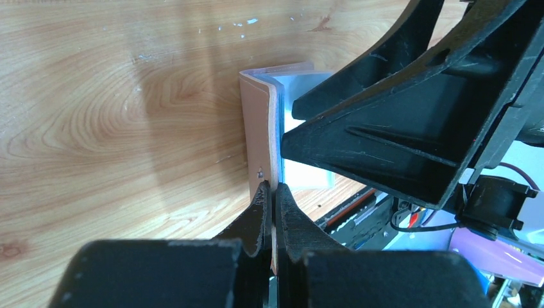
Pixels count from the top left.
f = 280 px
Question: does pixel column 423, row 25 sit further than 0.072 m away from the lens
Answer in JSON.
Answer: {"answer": true}

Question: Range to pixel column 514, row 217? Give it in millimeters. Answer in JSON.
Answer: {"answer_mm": 369}

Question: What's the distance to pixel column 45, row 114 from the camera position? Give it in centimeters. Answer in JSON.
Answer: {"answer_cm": 13.7}

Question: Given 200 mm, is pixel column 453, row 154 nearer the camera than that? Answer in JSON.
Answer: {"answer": true}

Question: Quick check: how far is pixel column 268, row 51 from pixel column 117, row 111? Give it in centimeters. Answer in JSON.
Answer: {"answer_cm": 11.4}

